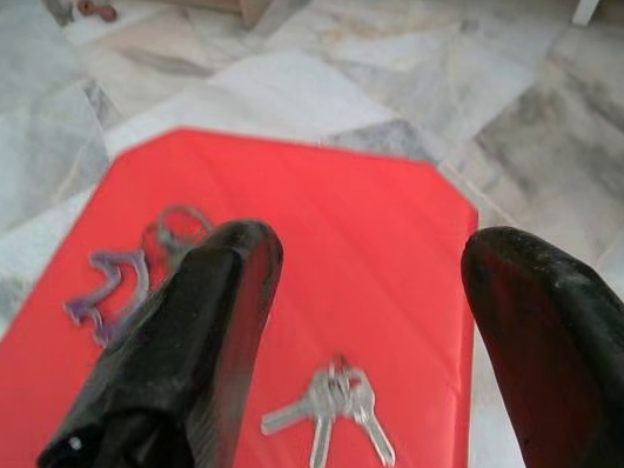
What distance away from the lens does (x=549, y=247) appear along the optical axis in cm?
7.7

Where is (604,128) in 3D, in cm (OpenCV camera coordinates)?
(58.6, -21.0, 89.3)

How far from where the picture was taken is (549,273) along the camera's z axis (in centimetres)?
7.0

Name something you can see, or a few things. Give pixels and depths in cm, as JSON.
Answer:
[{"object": "keys", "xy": [331, 403], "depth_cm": 24.5}]

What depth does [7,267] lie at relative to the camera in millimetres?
814

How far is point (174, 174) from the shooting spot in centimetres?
33.8

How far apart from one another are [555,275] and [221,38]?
1172mm

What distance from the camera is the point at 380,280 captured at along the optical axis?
0.28 m

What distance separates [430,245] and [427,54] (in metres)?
0.88

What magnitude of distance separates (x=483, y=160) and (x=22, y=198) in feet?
2.85

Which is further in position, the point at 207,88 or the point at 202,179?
the point at 207,88

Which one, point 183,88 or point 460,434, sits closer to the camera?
point 460,434

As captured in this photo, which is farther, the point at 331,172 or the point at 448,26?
the point at 448,26

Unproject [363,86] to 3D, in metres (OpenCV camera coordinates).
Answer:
(0.114, -0.322, 0.998)

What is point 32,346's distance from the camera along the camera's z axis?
27.8cm

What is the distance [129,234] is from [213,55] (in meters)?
0.88

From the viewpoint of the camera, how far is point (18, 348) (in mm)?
278

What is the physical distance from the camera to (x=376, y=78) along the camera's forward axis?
1.01 metres
